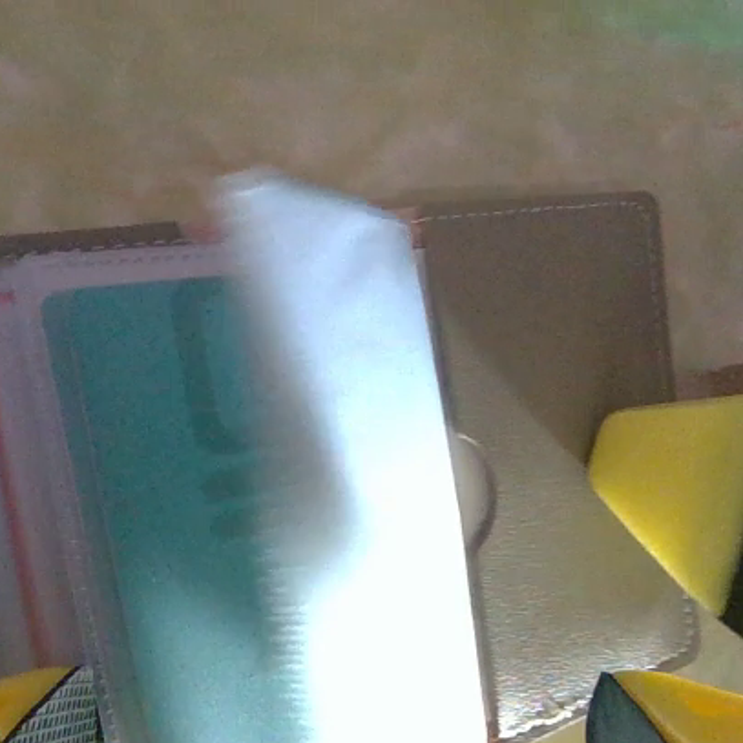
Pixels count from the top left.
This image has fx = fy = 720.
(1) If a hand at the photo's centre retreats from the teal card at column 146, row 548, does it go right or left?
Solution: right
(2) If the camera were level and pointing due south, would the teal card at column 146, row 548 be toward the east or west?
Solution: east
